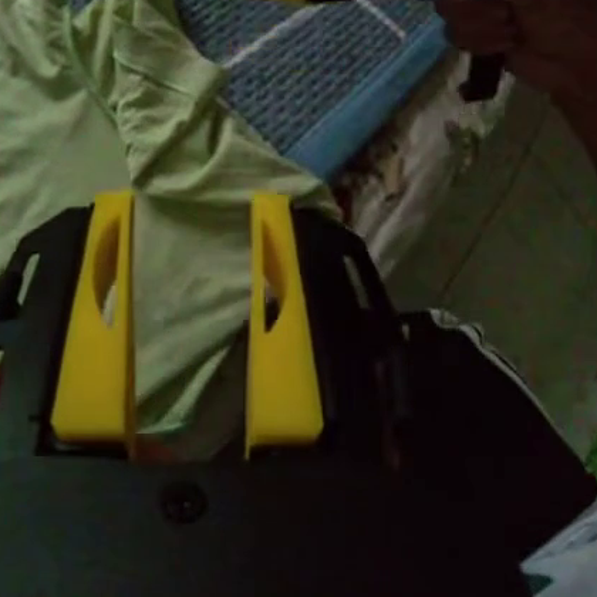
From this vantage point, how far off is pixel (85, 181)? around 26.3 centimetres
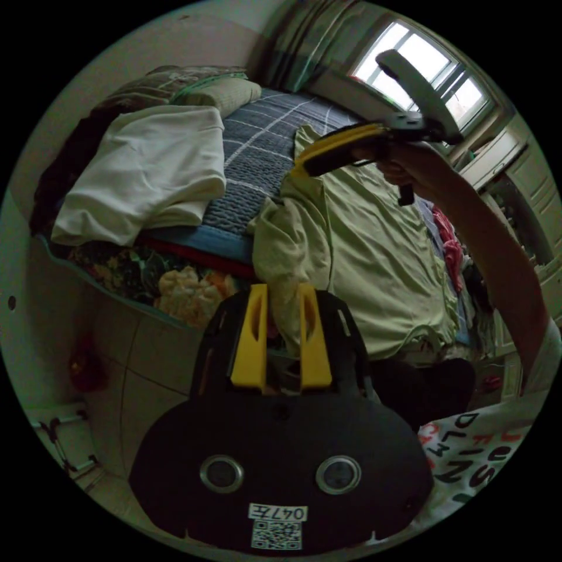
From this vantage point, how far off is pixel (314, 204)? around 30.1 centimetres
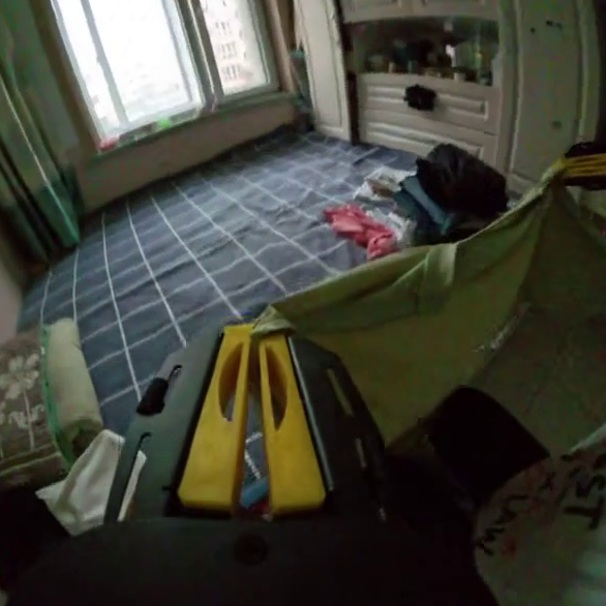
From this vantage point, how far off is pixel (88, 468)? around 56.0 centimetres
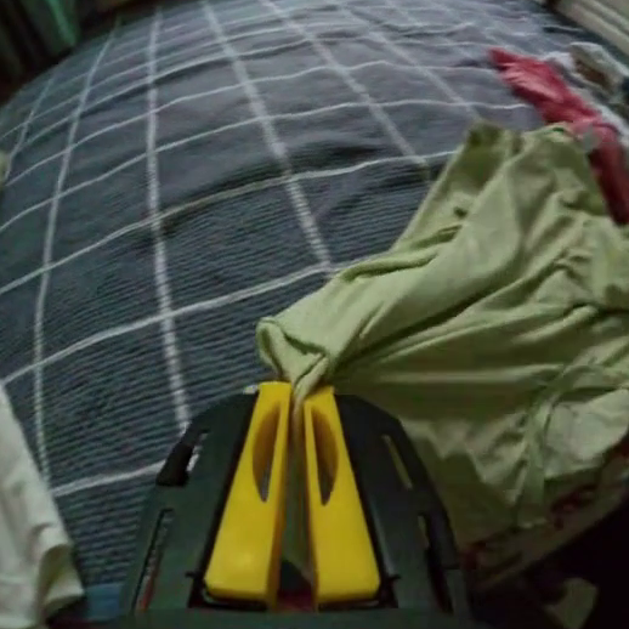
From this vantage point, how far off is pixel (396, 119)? around 63.3 centimetres
